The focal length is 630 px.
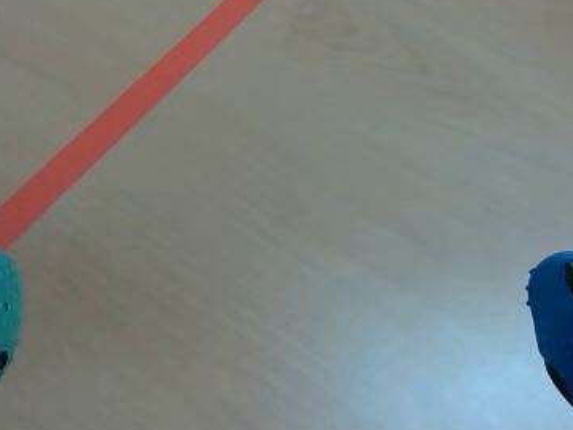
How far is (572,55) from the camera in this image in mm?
428

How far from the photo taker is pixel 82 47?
39.7 cm

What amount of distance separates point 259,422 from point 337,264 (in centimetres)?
9.3

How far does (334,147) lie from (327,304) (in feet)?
0.328

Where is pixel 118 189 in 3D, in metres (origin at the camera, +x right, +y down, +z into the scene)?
(-0.090, -0.013, 0.346)

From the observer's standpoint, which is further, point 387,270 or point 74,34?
point 74,34

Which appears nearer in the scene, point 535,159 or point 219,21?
point 535,159

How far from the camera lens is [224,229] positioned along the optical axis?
33.8cm

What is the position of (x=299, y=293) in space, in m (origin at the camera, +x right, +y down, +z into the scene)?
(0.007, 0.041, 0.322)

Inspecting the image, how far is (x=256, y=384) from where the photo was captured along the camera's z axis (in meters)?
0.296

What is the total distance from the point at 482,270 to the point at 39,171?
24.7cm

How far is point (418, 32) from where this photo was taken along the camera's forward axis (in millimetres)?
427

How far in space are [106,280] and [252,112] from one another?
0.133 m

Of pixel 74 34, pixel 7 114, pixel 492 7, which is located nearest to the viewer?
pixel 7 114

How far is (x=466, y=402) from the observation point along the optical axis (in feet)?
0.979

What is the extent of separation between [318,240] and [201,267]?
64 millimetres

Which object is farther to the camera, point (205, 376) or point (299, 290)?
point (299, 290)

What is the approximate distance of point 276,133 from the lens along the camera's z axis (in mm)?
374

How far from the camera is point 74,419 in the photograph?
0.926ft

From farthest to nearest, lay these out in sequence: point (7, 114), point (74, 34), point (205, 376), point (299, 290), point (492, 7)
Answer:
point (492, 7) > point (74, 34) > point (7, 114) > point (299, 290) > point (205, 376)

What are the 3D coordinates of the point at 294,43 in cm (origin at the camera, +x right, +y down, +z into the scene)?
(0.6, -11.0, 41.2)

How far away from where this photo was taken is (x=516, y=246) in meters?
0.346

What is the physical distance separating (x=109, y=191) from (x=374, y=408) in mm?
180
